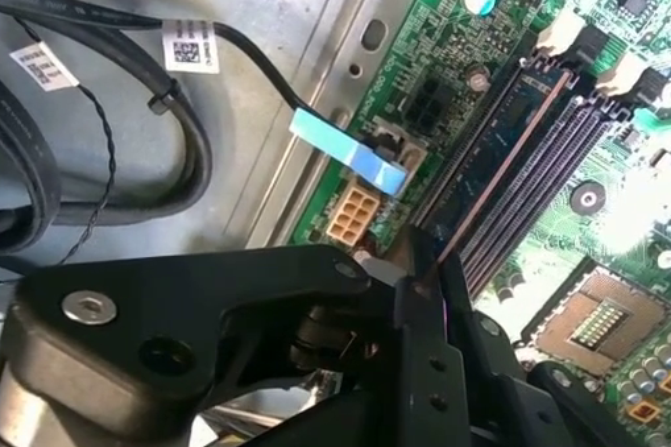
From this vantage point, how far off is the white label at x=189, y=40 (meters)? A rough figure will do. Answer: 0.13 meters
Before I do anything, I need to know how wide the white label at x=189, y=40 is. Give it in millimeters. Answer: 13 millimeters
